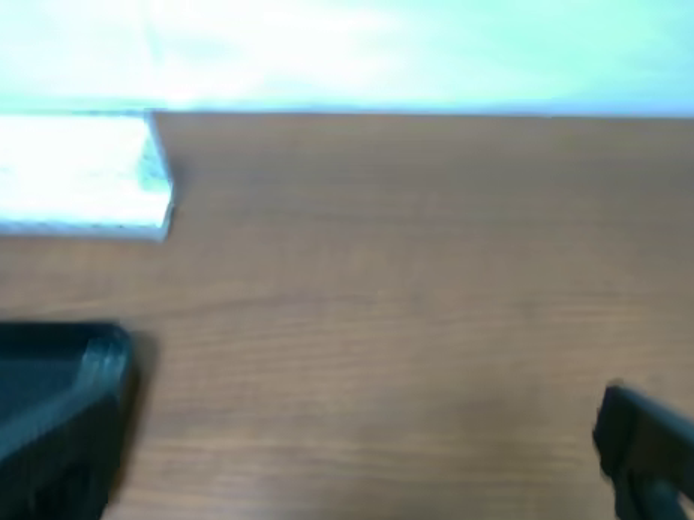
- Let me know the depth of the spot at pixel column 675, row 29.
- 0.503 meters.
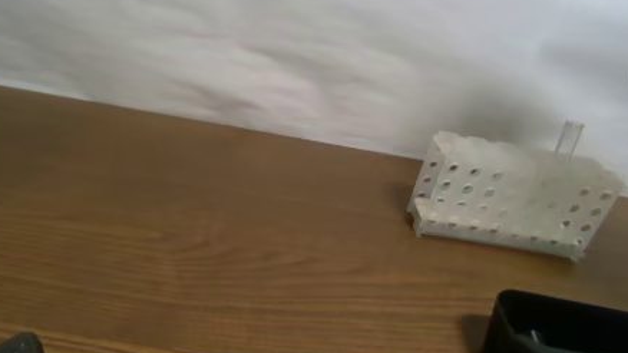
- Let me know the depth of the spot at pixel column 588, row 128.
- 0.652 meters.
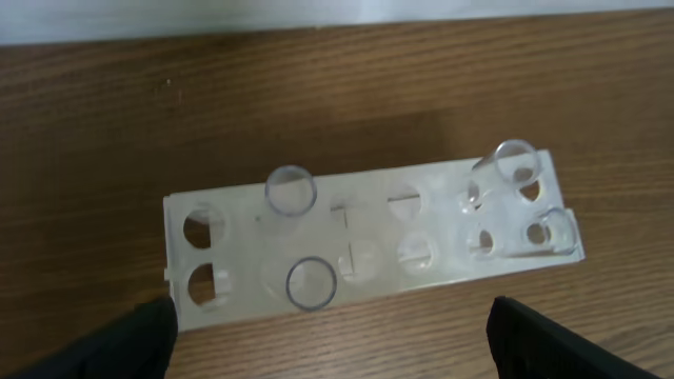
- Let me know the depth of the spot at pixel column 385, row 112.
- 0.260 meters.
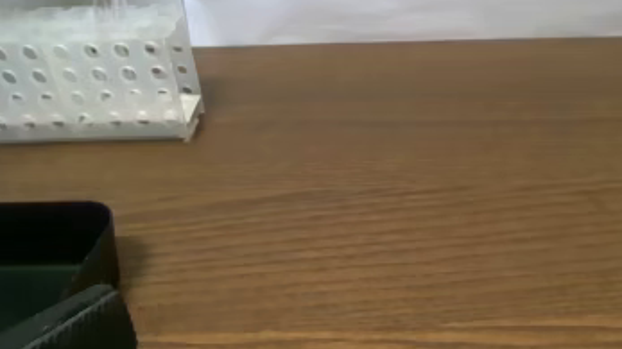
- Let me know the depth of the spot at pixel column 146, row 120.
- 0.491 meters.
